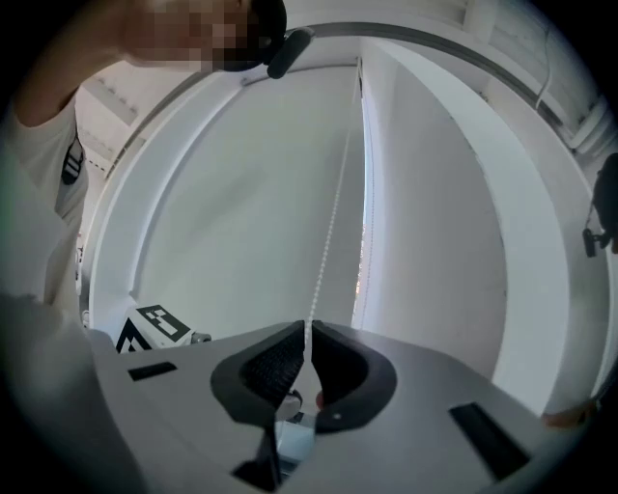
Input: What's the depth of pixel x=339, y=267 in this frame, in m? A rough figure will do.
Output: Looks like 0.24 m.
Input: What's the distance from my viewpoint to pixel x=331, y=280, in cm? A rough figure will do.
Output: Its depth is about 23 cm.
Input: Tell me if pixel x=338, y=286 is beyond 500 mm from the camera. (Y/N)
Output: N.
